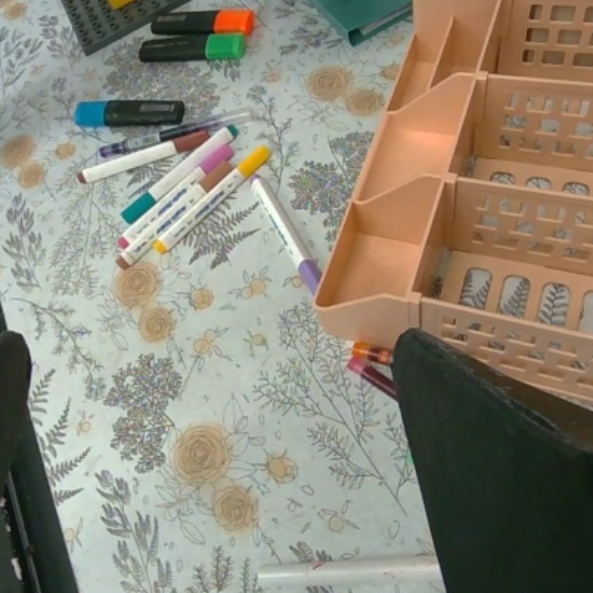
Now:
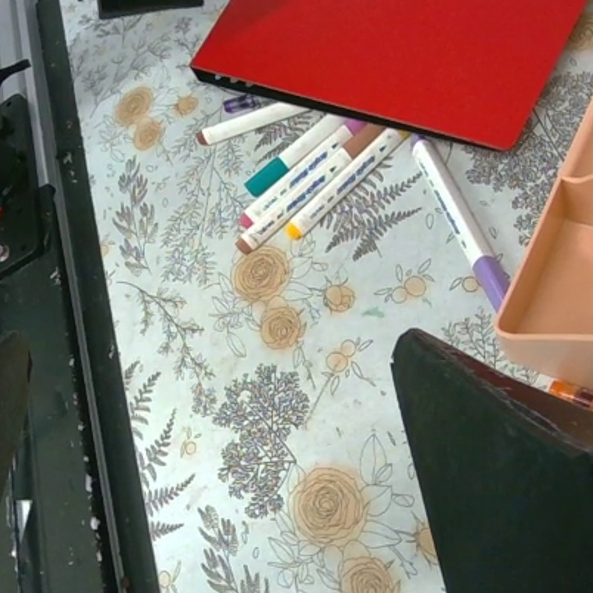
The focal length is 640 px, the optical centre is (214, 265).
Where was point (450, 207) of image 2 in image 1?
[280, 226]
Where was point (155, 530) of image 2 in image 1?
[58, 497]
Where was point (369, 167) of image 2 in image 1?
[219, 199]
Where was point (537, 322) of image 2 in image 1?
[342, 299]
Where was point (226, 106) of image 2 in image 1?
[101, 152]
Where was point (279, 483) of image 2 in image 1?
[161, 443]
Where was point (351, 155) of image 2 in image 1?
[205, 190]
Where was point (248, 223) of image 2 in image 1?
[125, 244]
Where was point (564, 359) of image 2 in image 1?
[360, 322]
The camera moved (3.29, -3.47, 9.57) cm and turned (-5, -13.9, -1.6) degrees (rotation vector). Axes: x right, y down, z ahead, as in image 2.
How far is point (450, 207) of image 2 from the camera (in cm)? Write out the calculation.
Match in image 1: (280, 226)
Lens distortion: small
Corrected for the turn = (280, 226) rotated by (5, 13.9, 1.6) degrees = (448, 170)
Shift in y = 170 - 207 = -37 px
Pixels from centre = 170 - 265 = -95 px
Depth = (focal length × move down - pixels from centre × move ahead) / shift = (640 × (-3.47) - (-95) × 9.57) / (-37) = (-2220.8 - (-909.15)) / (-37) = -1311.65 / (-37) = 35.5 cm
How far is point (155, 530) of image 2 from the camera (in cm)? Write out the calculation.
Match in image 1: (58, 497)
Lens distortion: small
Corrected for the turn = (58, 497) rotated by (5, 13.9, 1.6) degrees = (213, 428)
Shift in y = 428 - 530 = -102 px
Pixels from centre = 428 - 265 = 163 px
Depth = (focal length × move down - pixels from centre × move ahead) / shift = (640 × (-3.47) - 163 × 9.57) / (-102) = (-2220.8 - 1559.91) / (-102) = -3780.71 / (-102) = 37.1 cm
